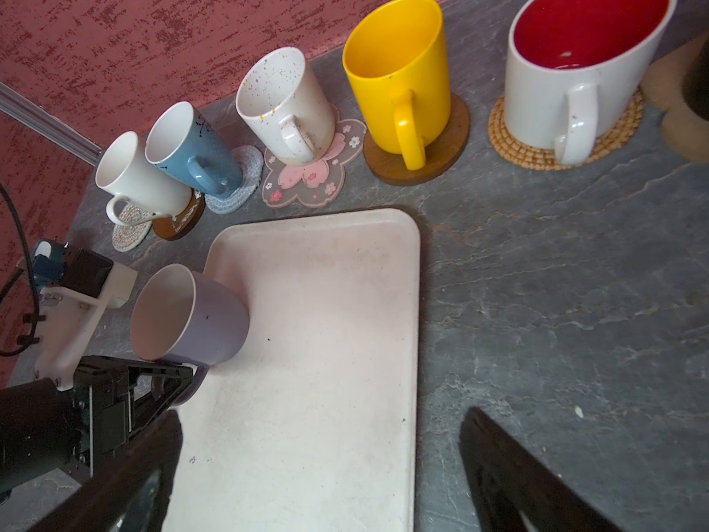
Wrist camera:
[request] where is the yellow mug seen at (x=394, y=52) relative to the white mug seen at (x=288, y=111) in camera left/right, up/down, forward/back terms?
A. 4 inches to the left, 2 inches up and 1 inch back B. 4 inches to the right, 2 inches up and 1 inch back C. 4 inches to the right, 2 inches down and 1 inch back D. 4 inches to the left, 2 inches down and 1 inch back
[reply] B.
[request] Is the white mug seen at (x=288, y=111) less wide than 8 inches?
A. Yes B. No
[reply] A.
